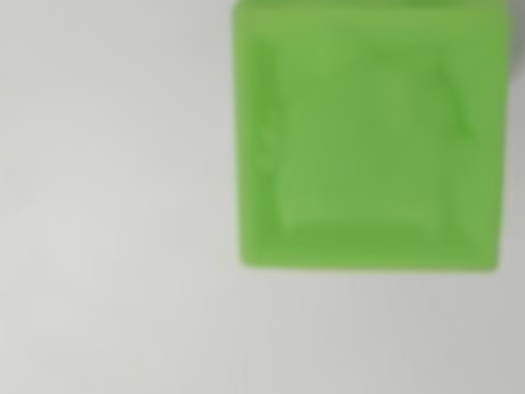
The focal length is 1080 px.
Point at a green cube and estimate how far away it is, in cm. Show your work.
Position in the image: (373, 71)
Opposite edges: (239, 116), (505, 119)
Size in the image = √((505 - 239)² + (119 - 116)²) = 266 px
Actual size ≈ 5.2 cm
Depth = focal length × actual size / size in the image = 1080 × 5.2 / 266 = 21.1 cm
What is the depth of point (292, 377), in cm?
34.3
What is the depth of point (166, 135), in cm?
32.1
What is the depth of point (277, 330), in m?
0.339
